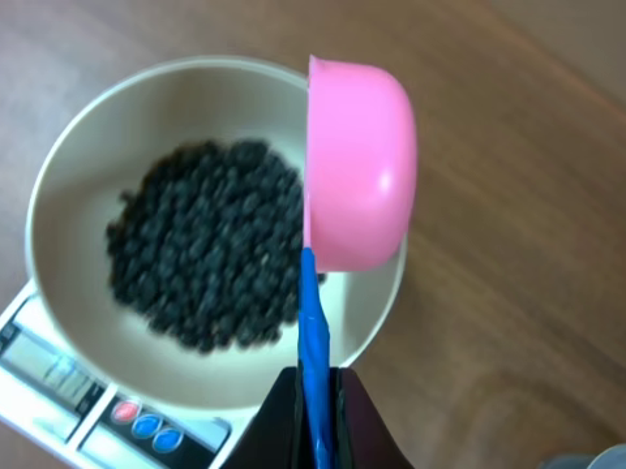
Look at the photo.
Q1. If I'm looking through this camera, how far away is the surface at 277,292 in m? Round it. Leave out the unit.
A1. 0.24

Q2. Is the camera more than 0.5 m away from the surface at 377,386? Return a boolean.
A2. False

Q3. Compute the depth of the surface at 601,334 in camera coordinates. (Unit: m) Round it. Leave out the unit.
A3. 0.33

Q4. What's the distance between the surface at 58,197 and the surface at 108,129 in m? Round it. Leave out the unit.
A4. 0.04

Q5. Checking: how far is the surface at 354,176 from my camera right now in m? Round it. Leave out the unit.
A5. 0.12

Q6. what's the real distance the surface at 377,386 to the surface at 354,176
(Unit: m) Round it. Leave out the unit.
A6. 0.21

